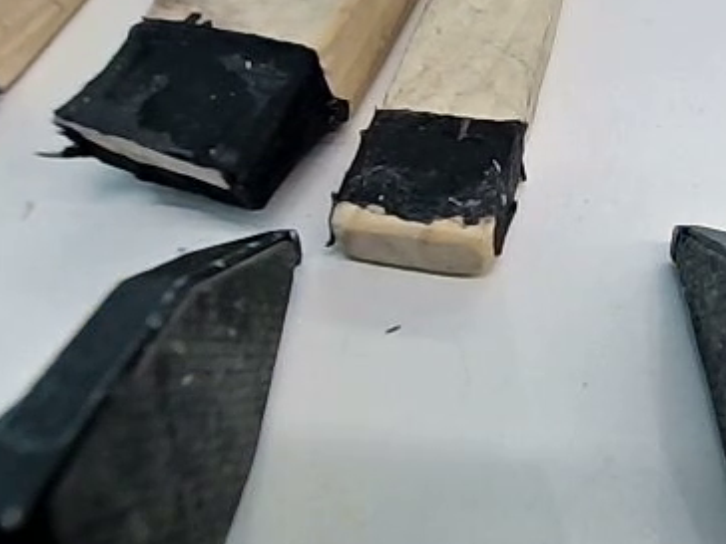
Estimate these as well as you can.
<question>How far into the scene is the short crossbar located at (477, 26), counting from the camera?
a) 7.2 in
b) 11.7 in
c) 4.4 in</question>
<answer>c</answer>
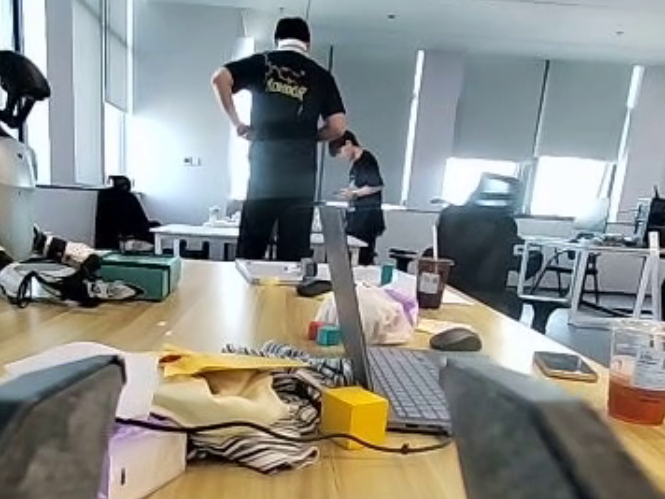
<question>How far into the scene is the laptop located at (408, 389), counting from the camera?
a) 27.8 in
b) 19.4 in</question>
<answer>a</answer>
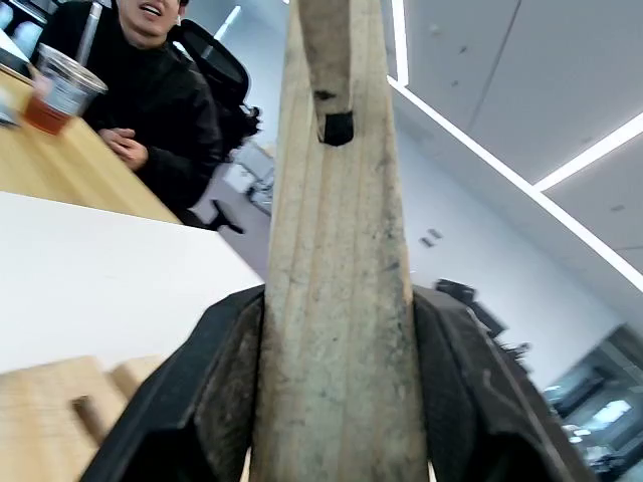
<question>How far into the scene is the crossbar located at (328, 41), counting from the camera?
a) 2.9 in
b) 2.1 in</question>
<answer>a</answer>
